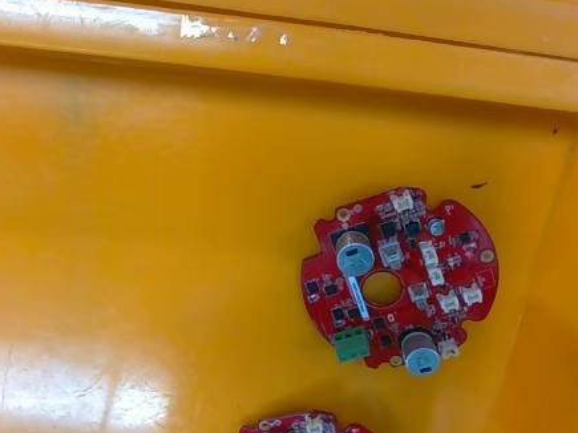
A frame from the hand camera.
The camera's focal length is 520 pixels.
Question: What's the range from the camera to the circuit board at (445, 267)?
Answer: Approximately 9.5 in

Question: Width of the circuit board at (445, 267) please.
Answer: Approximately 3.6 in

